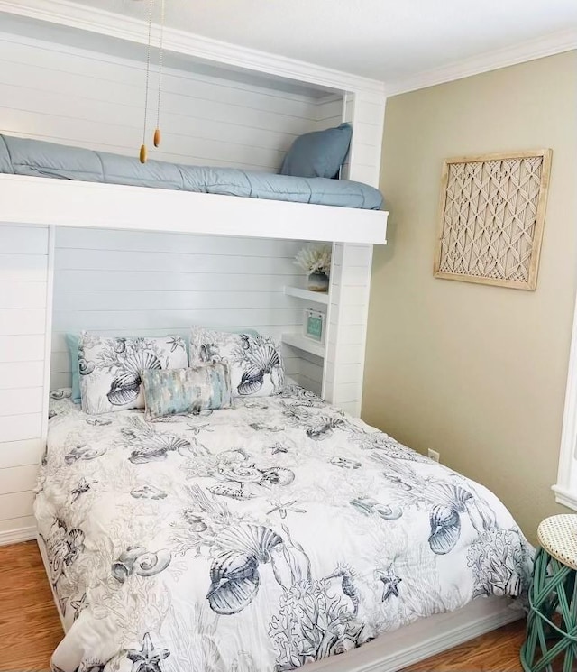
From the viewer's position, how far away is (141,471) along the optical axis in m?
2.51

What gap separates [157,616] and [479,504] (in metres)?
1.29

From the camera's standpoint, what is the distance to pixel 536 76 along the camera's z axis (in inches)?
110

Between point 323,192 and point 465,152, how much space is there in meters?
0.72

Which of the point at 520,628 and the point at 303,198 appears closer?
the point at 520,628

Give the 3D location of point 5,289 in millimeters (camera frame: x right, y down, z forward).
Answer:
(-1236, -205, 2820)

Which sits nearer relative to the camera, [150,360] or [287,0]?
[287,0]

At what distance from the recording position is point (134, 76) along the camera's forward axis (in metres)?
3.42

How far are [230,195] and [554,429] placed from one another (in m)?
1.78

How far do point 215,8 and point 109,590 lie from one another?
2219 millimetres

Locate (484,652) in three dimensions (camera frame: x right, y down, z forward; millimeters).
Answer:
(736, 1187, 2420)

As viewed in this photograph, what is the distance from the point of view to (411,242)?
11.6ft

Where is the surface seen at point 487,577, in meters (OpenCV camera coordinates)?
(0.73, 0.89, 2.37)

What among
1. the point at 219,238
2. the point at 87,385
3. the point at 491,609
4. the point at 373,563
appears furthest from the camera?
the point at 219,238

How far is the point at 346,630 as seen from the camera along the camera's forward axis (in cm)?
205

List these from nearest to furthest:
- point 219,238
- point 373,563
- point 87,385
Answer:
point 373,563 → point 87,385 → point 219,238

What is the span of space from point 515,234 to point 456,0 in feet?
3.37

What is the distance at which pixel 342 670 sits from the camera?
7.25 ft

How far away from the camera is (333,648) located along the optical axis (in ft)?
6.70

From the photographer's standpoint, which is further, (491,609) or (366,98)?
(366,98)

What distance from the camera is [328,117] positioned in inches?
154

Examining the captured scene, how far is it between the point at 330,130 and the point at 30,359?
194cm

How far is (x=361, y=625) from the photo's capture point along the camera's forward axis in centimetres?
208
